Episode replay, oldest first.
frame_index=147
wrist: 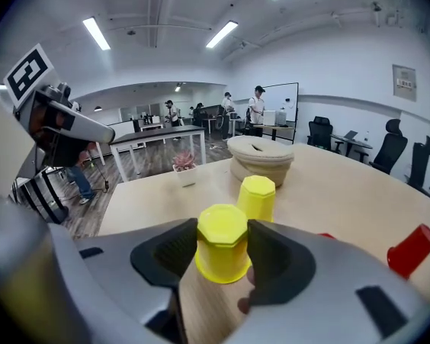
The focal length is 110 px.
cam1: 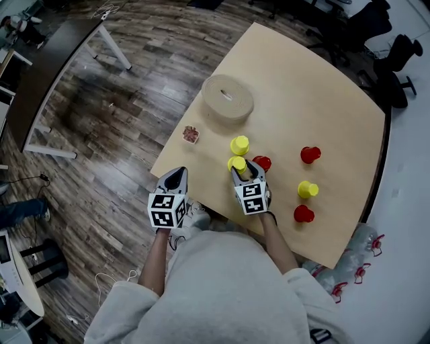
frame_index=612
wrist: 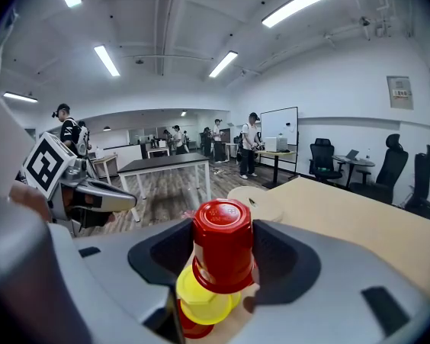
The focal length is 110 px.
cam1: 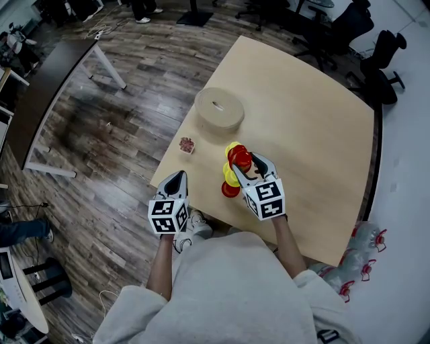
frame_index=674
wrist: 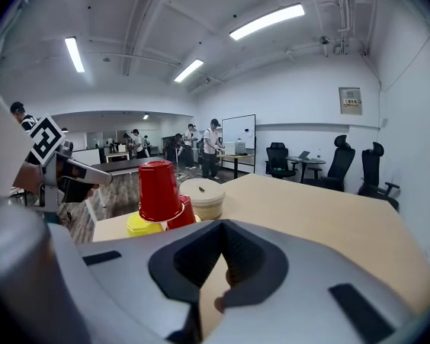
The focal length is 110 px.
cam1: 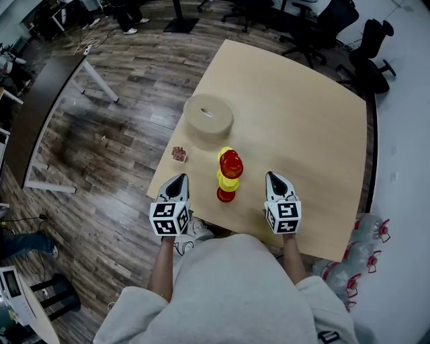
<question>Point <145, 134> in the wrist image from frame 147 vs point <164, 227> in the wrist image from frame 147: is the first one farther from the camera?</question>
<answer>yep</answer>
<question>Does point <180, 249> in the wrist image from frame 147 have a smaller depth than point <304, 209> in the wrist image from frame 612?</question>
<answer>yep</answer>
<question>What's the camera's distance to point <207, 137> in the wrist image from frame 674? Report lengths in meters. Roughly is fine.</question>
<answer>approx. 2.56 m</answer>
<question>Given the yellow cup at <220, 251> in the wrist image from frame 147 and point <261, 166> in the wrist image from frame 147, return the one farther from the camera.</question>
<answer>point <261, 166> in the wrist image from frame 147</answer>
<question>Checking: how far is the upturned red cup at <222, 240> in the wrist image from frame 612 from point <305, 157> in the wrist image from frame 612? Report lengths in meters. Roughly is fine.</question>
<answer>approx. 3.03 m</answer>
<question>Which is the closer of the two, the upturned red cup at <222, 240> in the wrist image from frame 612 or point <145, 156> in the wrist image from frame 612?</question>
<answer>the upturned red cup at <222, 240> in the wrist image from frame 612</answer>
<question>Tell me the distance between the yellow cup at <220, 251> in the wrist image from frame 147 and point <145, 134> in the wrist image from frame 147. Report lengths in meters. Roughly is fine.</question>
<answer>approx. 1.57 m</answer>
